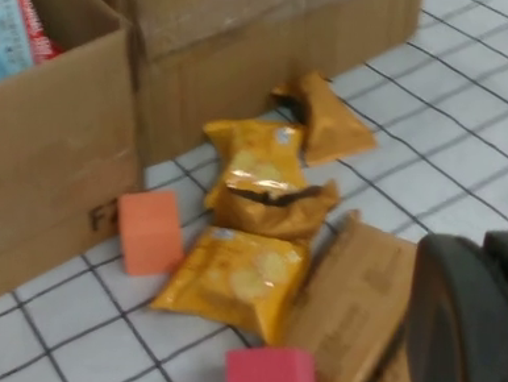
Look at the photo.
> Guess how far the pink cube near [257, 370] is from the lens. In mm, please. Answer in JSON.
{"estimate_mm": 388}
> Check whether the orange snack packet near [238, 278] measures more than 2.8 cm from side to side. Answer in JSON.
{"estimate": true}
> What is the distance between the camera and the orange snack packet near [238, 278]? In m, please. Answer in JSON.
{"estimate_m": 0.46}
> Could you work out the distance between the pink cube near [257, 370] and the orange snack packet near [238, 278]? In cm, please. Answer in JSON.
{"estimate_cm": 8}
